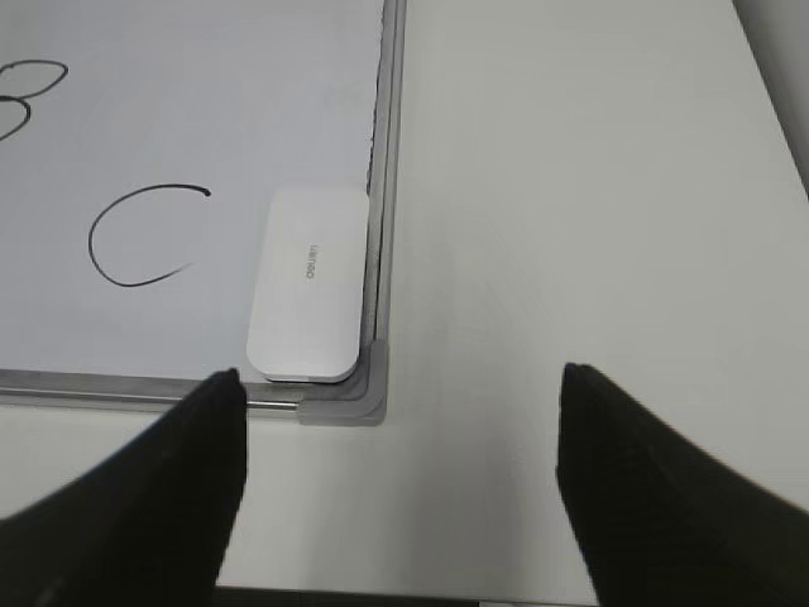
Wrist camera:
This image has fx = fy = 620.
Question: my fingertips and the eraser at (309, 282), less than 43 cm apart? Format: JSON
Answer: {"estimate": true}

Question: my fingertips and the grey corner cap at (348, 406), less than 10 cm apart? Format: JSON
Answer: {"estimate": false}

